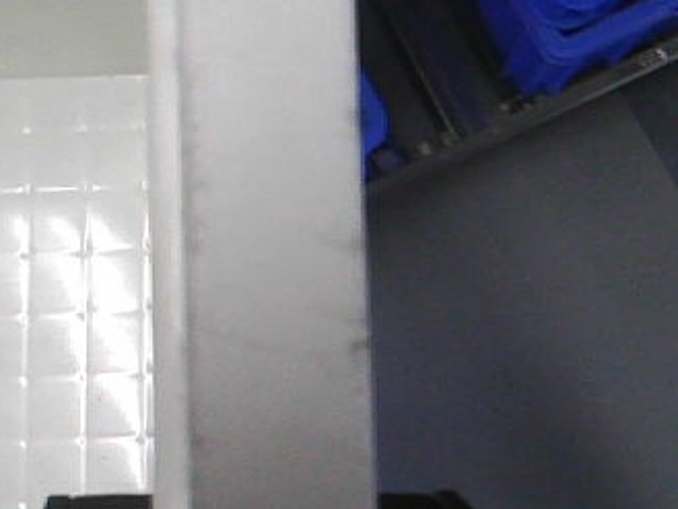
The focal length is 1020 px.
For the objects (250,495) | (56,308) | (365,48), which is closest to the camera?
(250,495)

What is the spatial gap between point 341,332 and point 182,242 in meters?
0.01

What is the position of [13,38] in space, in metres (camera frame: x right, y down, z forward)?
(-0.093, -0.062, 0.287)

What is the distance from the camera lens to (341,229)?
7.8 centimetres

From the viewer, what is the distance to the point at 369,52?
1088 mm

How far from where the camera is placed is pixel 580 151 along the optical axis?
4.096 ft

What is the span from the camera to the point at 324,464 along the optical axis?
74 mm

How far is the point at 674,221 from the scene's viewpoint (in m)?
1.25

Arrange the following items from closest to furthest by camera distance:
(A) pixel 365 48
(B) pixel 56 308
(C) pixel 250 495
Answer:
(C) pixel 250 495 → (B) pixel 56 308 → (A) pixel 365 48

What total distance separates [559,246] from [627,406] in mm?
201

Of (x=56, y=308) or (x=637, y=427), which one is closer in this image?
(x=56, y=308)

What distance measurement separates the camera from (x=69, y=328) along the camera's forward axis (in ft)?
0.99

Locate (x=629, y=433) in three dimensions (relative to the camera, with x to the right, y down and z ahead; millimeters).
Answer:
(329, 206, 1194)

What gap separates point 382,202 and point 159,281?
1.15m

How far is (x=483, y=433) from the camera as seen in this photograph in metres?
1.20

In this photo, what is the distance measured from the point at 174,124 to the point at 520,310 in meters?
1.16

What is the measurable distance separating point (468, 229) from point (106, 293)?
3.119 ft

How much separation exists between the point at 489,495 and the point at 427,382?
14.9cm

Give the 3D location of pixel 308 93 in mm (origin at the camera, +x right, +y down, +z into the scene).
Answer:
(-2, -13, 81)

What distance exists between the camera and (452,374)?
3.969ft

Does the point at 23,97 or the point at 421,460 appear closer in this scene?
the point at 23,97

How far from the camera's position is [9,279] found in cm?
30.1

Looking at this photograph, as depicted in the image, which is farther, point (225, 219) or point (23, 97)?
point (23, 97)
